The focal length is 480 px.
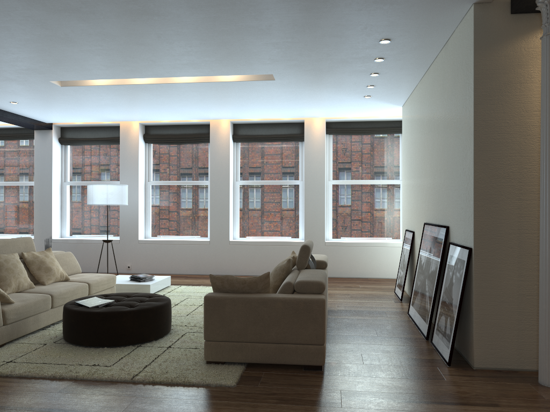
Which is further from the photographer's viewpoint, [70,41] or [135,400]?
[70,41]

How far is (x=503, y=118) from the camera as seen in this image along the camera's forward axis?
387 cm

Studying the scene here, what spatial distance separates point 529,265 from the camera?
384 centimetres

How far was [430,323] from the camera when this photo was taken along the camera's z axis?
4725 millimetres

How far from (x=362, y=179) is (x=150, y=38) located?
5545mm

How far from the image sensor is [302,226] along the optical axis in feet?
30.8

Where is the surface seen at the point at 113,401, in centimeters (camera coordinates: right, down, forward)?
(-110, 132, 323)

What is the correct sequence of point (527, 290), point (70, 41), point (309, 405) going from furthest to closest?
1. point (70, 41)
2. point (527, 290)
3. point (309, 405)

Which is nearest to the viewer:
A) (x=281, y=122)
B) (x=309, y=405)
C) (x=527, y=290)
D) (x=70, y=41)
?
(x=309, y=405)

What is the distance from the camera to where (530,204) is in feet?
12.6

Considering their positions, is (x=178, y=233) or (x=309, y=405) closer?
(x=309, y=405)

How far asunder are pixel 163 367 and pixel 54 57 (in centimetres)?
367

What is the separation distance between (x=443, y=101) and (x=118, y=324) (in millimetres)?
3903

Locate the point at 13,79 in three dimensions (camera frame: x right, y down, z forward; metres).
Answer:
(-3.43, -1.66, 6.24)

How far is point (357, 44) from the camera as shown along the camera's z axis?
489 cm

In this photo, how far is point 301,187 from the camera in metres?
9.39

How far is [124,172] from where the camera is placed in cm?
949

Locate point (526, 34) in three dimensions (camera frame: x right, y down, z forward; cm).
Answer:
(204, -139, 385)

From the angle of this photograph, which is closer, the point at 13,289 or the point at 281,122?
the point at 13,289

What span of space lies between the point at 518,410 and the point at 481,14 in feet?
9.86

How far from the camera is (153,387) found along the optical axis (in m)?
3.48

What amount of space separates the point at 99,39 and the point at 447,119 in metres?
3.58

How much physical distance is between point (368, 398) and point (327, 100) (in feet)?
16.8
